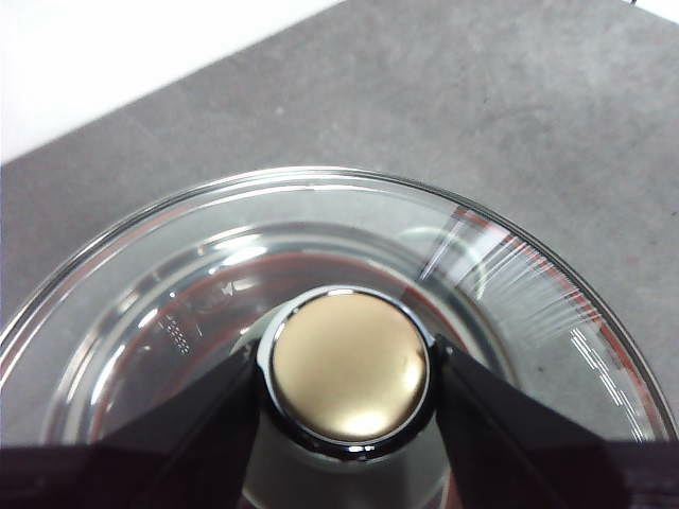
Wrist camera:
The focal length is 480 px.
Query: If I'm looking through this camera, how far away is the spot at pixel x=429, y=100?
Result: around 60.4 centimetres
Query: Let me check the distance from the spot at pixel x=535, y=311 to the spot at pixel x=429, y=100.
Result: around 46.2 centimetres
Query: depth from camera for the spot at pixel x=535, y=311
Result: around 19.7 centimetres
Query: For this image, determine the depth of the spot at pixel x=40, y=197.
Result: around 49.8 centimetres
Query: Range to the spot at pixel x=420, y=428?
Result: around 10.5 centimetres
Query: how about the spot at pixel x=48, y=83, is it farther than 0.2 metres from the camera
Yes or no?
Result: yes
